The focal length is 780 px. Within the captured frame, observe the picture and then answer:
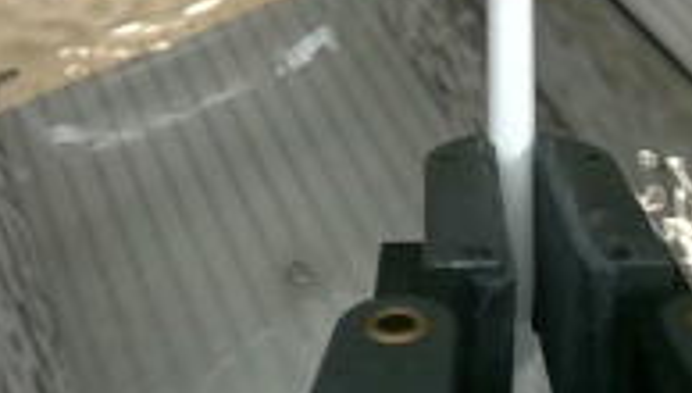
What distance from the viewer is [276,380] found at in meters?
0.25

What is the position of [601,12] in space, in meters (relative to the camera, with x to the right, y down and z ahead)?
(0.077, -0.055, 0.222)

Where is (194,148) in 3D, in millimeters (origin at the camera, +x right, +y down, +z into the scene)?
(-54, -18, 290)

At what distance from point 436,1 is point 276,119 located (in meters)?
0.08

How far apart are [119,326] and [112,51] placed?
0.11 meters

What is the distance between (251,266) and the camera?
0.27 metres

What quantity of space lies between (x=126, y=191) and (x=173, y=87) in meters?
0.04

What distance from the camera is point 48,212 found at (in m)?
0.28

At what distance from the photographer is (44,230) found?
280 millimetres

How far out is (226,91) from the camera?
11.83 inches

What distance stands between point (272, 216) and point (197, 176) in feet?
0.10

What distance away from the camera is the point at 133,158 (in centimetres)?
29.0

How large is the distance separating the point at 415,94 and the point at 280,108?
5.1 centimetres

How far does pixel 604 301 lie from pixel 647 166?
0.19m

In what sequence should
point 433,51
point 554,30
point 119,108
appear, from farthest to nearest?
point 119,108
point 433,51
point 554,30

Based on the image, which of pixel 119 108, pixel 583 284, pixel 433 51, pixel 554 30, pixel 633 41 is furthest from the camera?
pixel 119 108

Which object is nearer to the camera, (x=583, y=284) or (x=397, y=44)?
(x=583, y=284)

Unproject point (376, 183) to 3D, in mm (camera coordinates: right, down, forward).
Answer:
(12, -5, 277)

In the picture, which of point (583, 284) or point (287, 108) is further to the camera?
point (287, 108)

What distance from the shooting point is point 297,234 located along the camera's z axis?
0.27m

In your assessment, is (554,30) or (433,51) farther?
(433,51)

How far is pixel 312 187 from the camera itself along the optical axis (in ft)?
0.92

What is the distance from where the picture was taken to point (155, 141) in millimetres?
293
